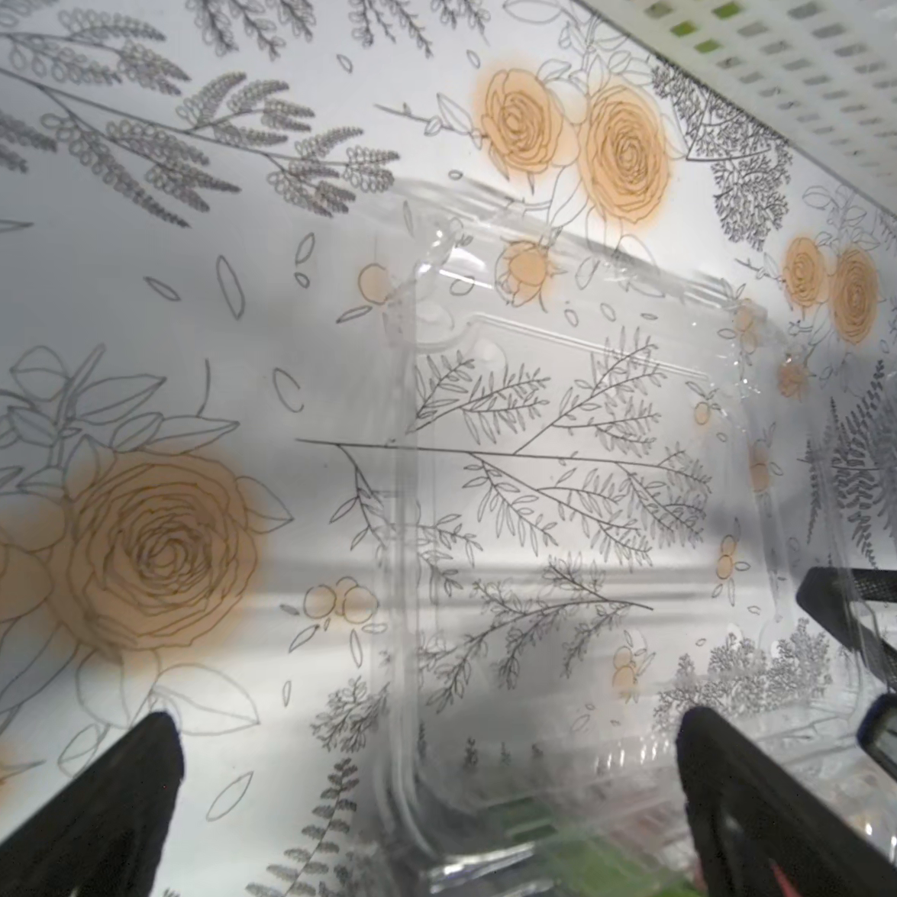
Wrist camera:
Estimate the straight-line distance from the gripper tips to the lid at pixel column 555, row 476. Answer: 3.4 in
